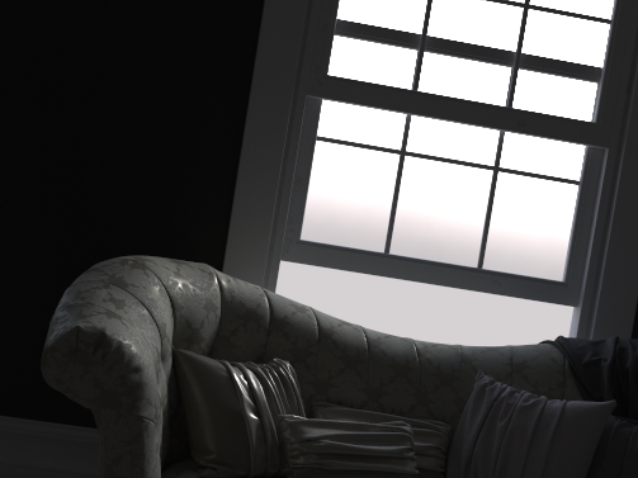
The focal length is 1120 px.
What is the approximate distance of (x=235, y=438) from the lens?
3.77 m

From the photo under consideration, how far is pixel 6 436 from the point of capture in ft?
15.8

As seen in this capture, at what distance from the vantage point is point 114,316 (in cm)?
345

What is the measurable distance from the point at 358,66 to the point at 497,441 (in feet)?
5.83

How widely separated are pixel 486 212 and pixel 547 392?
984mm

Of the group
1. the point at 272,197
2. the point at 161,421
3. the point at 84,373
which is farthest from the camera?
the point at 272,197

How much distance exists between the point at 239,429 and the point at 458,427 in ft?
3.01

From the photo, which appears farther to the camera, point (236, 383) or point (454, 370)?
point (454, 370)

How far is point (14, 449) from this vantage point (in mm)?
4827

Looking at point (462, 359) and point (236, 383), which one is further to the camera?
point (462, 359)

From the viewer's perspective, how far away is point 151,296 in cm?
379

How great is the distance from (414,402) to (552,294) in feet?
3.50

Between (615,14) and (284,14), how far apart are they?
1.47 m

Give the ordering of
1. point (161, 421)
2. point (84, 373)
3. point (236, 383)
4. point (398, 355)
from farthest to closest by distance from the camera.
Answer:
1. point (398, 355)
2. point (236, 383)
3. point (161, 421)
4. point (84, 373)

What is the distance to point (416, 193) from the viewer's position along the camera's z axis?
5.00 m

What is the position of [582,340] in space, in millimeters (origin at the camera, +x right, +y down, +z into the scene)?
(1072, 413, 4556)

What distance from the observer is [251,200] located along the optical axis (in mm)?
4809

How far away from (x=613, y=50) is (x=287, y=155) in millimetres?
1516

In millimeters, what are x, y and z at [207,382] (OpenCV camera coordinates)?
(-384, 494, 3850)

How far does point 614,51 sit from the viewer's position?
5006 mm

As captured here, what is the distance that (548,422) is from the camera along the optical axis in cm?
405

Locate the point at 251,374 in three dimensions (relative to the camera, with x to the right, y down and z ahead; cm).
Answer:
(-24, 48, 397)
